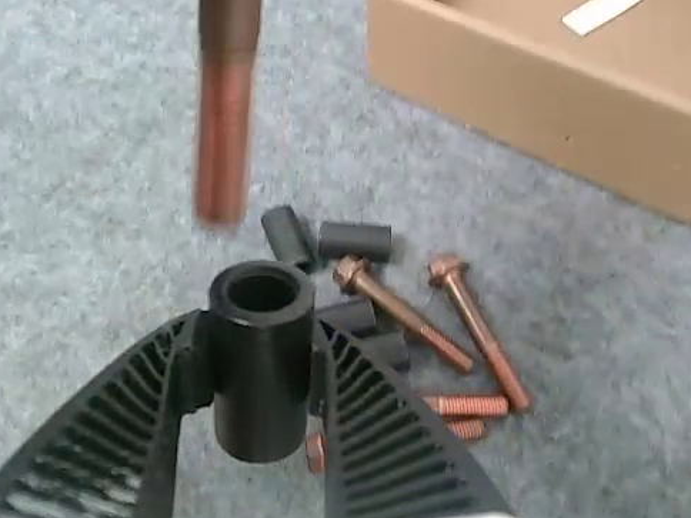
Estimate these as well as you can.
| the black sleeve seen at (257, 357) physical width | 1.9 centimeters |
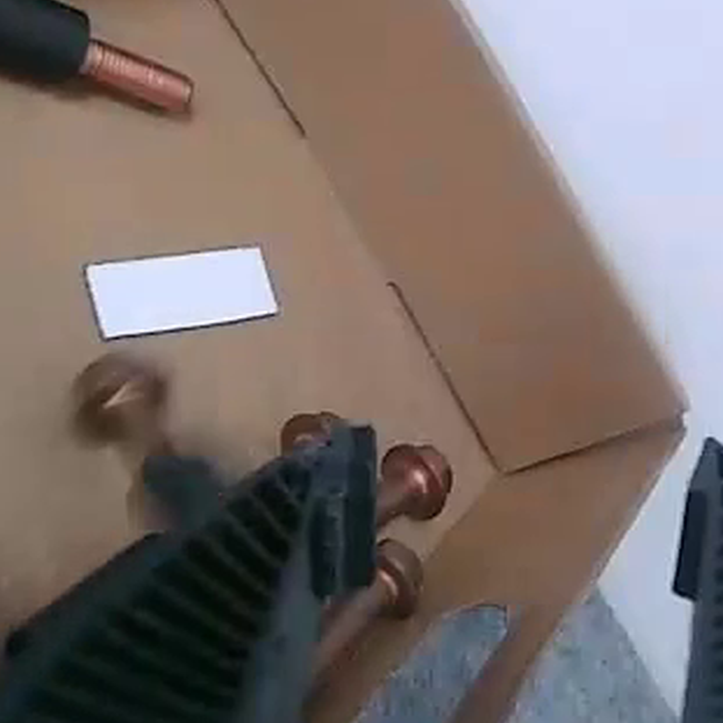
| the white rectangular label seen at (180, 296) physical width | 1.9 centimeters |
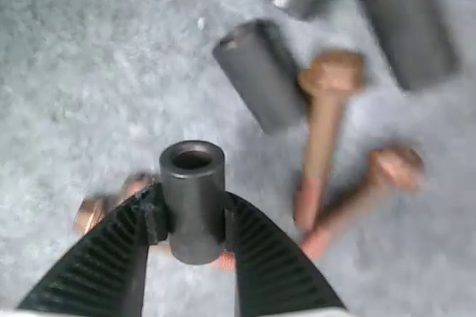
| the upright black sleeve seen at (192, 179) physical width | 1.8 centimeters |
